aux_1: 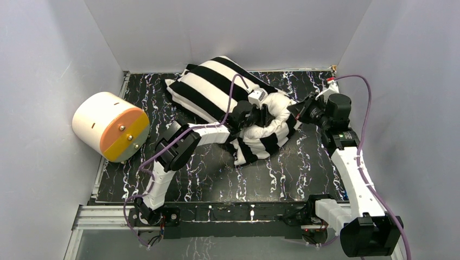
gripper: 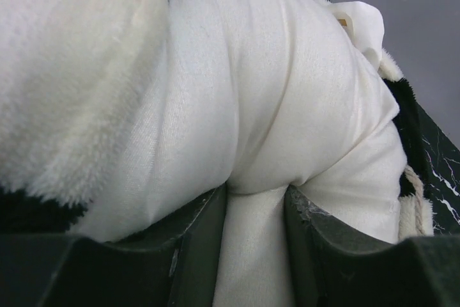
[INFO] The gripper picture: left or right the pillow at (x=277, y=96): right
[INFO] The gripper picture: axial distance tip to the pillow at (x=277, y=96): 7 millimetres
